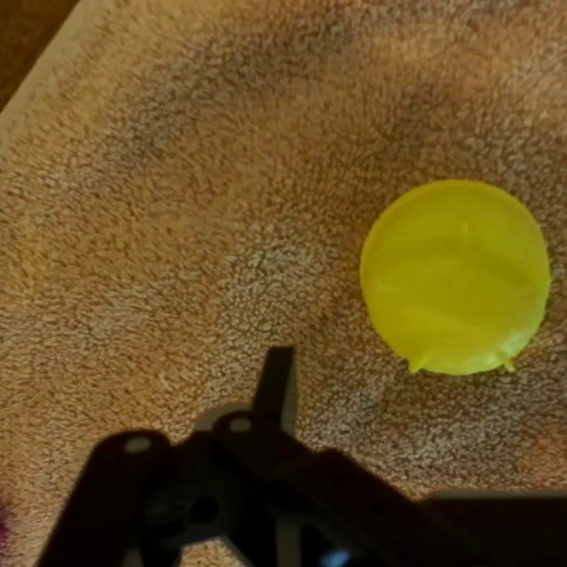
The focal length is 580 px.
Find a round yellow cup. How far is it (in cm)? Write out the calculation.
Pixel: (454, 276)
Edges: (455, 179), (455, 376)
Span in pixels = 376 - 179 = 197 px
Real span ~ 6.1 cm
Distance = focal length * real span / span in pixels = 580 * 6.1 / 197 = 18.0 cm
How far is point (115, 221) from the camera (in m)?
0.198
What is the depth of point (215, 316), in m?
0.204
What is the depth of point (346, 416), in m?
0.212
